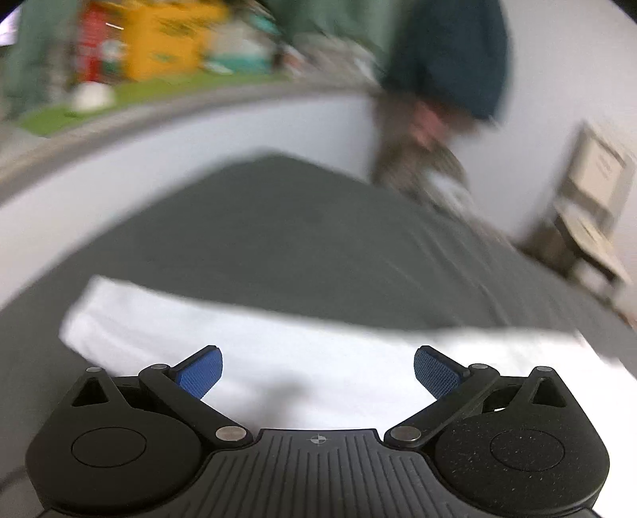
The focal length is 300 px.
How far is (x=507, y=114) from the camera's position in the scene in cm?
119.4

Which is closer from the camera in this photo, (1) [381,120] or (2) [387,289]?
(2) [387,289]

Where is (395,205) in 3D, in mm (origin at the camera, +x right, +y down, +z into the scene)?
(137, -131, 537)

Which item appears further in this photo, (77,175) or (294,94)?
(294,94)

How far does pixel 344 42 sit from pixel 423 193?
2.653ft

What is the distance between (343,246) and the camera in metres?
0.417

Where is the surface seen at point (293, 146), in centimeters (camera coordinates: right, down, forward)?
(-7.6, -34.9, 75.2)

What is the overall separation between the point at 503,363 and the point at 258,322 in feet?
0.933

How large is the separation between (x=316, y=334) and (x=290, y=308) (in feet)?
0.145

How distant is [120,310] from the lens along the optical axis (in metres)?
0.264

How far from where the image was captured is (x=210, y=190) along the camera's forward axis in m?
0.471

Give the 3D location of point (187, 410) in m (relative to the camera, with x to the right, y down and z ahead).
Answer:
(-0.037, 0.037, 0.072)

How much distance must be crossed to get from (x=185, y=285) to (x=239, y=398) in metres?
0.152

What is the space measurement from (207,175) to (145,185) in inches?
5.57

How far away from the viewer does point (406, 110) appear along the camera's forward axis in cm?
130.1

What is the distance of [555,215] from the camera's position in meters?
1.268

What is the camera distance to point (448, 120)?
1.119 meters

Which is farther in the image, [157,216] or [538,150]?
[538,150]

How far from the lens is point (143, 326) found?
0.258 m

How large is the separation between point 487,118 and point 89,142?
4.426 feet

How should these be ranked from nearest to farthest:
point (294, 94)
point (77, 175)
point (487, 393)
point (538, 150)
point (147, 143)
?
1. point (487, 393)
2. point (77, 175)
3. point (147, 143)
4. point (294, 94)
5. point (538, 150)

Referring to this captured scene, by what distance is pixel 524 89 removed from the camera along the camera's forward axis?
3.482 feet

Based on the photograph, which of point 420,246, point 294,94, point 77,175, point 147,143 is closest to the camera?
point 77,175
